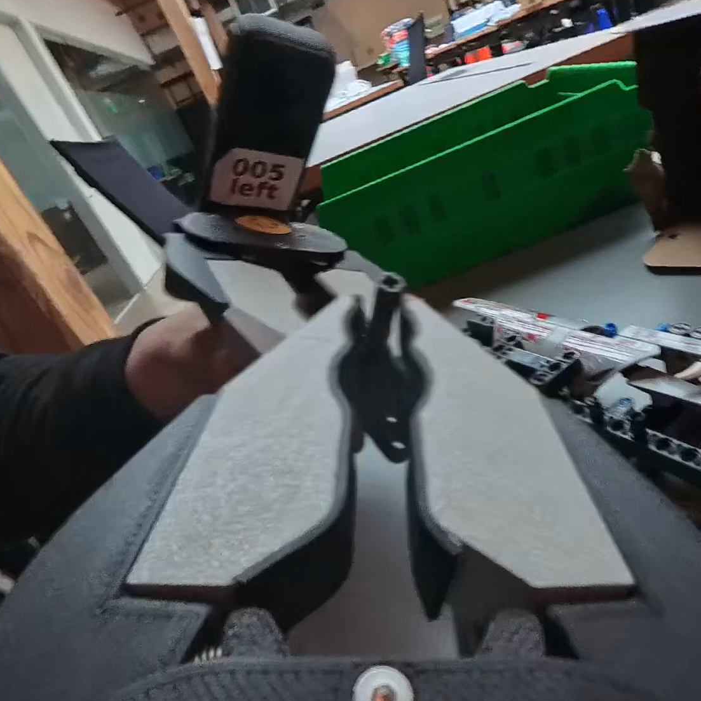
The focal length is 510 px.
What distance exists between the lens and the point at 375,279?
8.56 inches

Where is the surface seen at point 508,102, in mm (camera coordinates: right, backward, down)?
(180, -559, -277)

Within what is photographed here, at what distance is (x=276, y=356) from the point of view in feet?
0.35

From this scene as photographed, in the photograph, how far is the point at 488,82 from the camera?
3.067 feet

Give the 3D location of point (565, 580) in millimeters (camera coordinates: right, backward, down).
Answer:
(28, -63, 29)

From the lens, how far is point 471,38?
154.96 inches

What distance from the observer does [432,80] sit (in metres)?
1.64

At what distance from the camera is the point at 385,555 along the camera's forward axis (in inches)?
8.92

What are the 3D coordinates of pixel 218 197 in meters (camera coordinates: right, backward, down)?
(-0.061, -0.247, -0.073)

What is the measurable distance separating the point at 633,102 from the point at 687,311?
7.76 inches

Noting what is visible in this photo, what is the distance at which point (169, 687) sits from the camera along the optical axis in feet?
0.17

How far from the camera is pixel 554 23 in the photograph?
10.174 ft

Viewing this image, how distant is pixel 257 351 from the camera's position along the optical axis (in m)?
0.15
